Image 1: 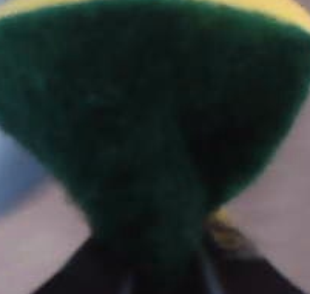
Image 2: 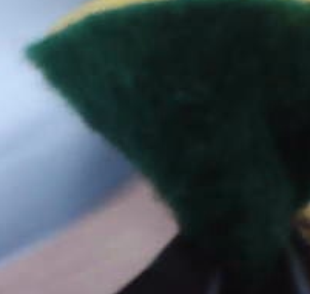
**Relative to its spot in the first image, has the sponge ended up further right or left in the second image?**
right

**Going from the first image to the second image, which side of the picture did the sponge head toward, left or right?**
right

